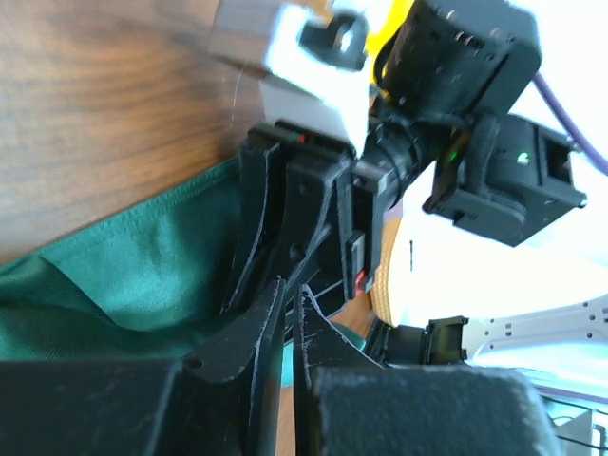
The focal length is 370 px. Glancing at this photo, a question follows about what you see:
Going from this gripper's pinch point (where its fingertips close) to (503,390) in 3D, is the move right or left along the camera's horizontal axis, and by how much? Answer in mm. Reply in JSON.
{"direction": "right", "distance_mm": 25}

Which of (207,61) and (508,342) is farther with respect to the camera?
(508,342)

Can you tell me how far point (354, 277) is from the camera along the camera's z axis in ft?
0.680

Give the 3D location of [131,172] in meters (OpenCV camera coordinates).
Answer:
(-0.075, -0.025, 0.154)

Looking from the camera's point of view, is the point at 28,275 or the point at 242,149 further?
the point at 242,149

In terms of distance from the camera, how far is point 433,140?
23.4 cm

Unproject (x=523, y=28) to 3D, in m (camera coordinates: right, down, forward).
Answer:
(0.101, -0.096, 0.172)

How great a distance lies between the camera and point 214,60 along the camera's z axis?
0.198 meters

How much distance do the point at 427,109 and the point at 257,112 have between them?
0.345ft

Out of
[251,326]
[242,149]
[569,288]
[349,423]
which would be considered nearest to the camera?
[349,423]

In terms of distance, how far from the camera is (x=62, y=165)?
0.128 metres

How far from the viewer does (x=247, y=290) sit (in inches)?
7.74

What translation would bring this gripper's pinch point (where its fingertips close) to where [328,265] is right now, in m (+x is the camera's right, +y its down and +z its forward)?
(0.018, -0.005, 0.056)

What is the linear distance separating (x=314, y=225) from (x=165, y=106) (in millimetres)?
88

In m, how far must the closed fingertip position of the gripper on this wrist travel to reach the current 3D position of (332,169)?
0.055

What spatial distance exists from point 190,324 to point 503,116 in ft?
0.671

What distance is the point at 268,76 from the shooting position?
0.147 m

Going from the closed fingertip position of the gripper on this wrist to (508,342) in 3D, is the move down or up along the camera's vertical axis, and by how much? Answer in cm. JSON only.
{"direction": "down", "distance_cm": 10.8}

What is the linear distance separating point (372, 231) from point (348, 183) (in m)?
0.034

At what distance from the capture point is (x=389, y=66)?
202mm

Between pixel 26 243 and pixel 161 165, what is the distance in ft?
0.213

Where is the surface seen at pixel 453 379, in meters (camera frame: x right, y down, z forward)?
(0.013, 0.013, 0.033)

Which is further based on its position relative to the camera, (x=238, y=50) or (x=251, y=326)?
(x=238, y=50)

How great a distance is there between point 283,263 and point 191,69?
0.107 metres

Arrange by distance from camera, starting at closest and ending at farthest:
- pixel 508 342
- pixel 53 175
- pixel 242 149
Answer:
pixel 53 175
pixel 242 149
pixel 508 342

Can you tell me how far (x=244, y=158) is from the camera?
0.179 metres

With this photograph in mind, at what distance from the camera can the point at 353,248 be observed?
19.1cm
